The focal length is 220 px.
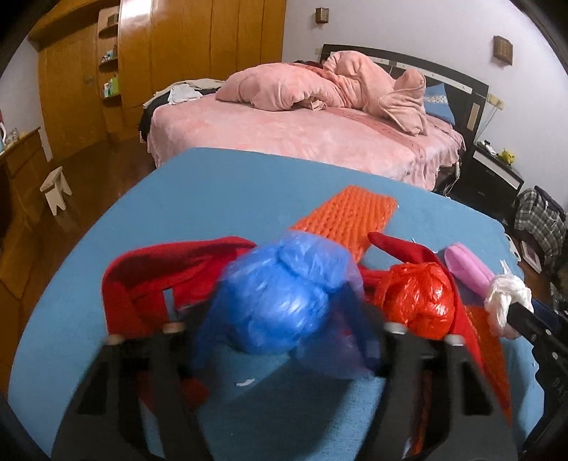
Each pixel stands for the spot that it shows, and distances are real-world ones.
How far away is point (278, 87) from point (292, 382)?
838 millimetres

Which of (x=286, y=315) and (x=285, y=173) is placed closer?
(x=286, y=315)

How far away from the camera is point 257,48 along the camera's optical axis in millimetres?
2261

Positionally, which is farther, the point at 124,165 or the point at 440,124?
the point at 124,165

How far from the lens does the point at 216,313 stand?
0.08 m

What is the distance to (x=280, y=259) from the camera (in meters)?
0.11

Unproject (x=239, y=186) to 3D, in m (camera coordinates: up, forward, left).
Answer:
(0.057, 0.257, 0.056)

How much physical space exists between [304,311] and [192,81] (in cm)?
167.9

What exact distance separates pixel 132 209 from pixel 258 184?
6.40 inches

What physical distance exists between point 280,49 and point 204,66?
1252 mm

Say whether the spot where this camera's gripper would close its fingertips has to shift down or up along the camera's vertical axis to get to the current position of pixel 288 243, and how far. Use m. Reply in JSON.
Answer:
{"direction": "up", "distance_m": 0.029}

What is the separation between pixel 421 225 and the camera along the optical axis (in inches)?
8.80

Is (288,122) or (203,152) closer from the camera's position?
(203,152)

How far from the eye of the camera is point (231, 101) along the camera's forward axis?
90.4 cm

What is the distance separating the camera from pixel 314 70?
930mm

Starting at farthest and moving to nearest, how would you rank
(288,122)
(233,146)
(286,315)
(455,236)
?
1. (288,122)
2. (233,146)
3. (455,236)
4. (286,315)

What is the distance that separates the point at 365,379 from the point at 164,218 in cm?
23.2

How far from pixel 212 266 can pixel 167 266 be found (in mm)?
36

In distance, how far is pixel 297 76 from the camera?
2.242ft

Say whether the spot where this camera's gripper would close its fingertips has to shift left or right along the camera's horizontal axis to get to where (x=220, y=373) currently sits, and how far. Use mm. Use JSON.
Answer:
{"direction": "left", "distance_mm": 39}

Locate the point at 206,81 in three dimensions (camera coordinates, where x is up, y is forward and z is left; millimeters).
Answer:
(1140, 1265, 589)

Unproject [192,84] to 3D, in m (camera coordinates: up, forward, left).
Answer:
(1.025, 1.143, 0.639)

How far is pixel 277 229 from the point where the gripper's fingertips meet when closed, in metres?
0.08

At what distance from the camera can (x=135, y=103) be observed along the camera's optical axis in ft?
5.85

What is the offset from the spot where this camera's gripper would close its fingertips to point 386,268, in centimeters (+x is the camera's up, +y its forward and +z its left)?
(0.4, 4.5, -8.8)

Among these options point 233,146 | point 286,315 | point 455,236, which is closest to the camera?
point 286,315

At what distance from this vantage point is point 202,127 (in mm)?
561
